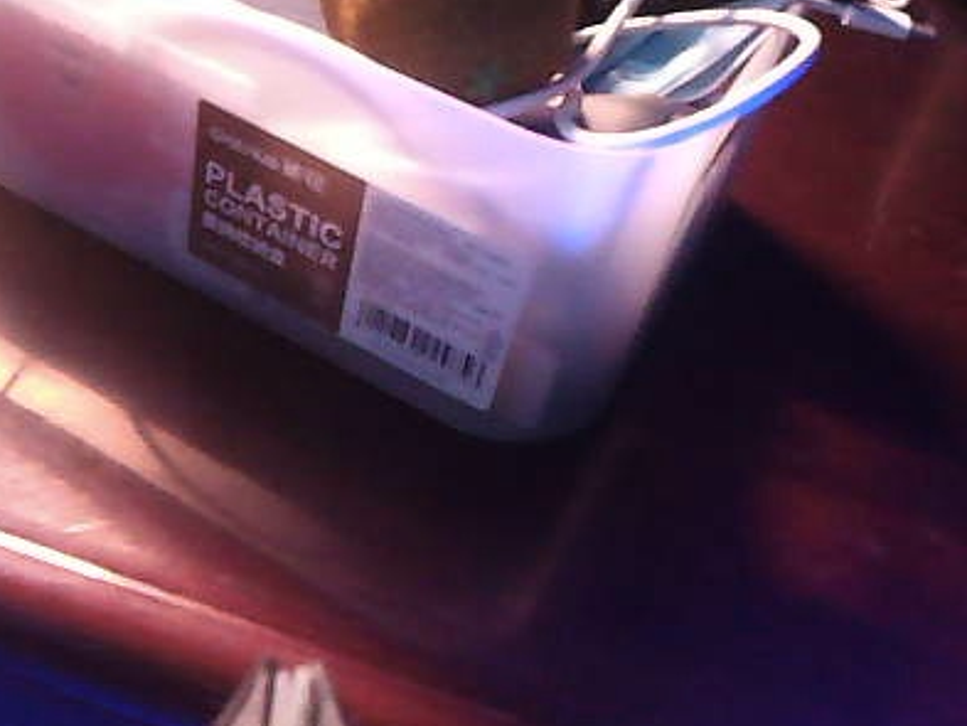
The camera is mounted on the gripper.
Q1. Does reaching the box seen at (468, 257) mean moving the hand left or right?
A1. Right.

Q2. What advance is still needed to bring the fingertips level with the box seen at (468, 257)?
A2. 5 in forward.

